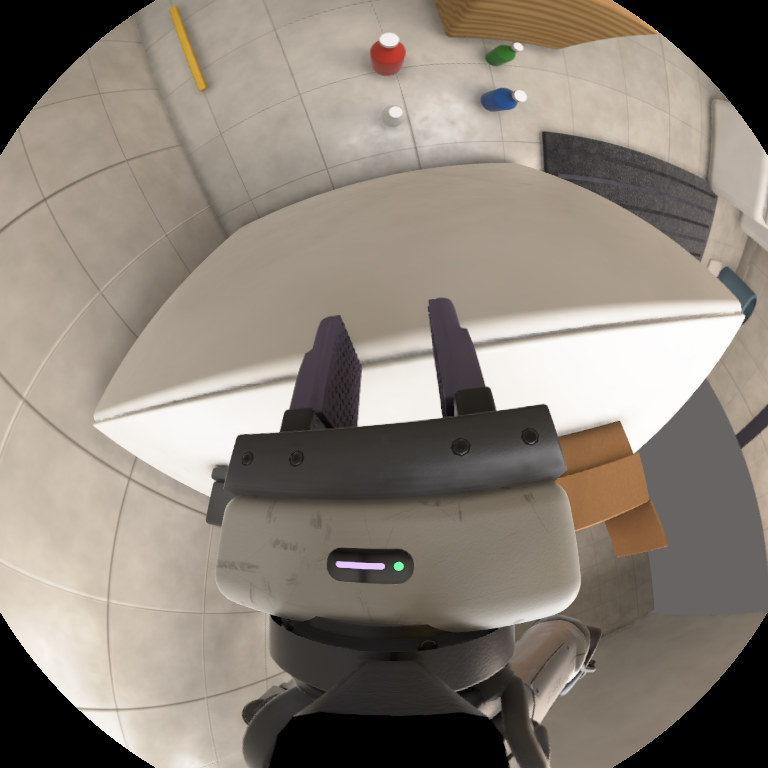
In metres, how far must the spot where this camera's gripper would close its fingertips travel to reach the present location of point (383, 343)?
0.058

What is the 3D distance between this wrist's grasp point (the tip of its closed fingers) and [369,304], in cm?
9.9

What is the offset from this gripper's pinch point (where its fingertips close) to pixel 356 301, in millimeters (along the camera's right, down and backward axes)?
(-27, -48, -95)

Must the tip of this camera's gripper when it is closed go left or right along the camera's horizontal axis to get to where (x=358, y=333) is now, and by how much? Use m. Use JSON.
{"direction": "left", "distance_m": 0.022}

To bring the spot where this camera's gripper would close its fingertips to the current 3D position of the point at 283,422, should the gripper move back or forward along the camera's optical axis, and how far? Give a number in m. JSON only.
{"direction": "back", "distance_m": 0.045}

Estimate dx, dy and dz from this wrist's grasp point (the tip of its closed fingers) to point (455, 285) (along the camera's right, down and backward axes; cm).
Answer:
(5.6, -5.8, -7.8)

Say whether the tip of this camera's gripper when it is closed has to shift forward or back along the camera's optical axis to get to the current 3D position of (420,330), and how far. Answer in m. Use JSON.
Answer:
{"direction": "forward", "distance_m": 0.054}

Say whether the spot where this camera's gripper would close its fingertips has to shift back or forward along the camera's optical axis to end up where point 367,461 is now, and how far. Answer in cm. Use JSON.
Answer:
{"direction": "back", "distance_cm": 6.5}

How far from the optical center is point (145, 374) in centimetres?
27.6

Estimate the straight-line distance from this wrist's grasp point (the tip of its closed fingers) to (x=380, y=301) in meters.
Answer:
0.098

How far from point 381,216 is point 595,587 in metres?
4.187

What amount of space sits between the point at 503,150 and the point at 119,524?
147.9 cm

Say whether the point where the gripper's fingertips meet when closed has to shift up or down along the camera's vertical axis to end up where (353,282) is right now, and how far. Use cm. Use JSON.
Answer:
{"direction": "up", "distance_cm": 7.6}

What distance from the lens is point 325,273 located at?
279 millimetres

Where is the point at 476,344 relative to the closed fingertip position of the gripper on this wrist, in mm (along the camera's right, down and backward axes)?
(61, -5, -50)

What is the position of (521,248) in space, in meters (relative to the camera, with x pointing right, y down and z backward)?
(0.141, -0.139, -0.227)

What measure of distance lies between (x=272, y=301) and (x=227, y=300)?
0.112 m

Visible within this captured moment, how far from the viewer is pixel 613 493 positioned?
214 millimetres

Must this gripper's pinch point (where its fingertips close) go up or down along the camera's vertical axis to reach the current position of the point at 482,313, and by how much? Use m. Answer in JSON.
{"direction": "up", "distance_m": 0.027}

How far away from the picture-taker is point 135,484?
0.392m
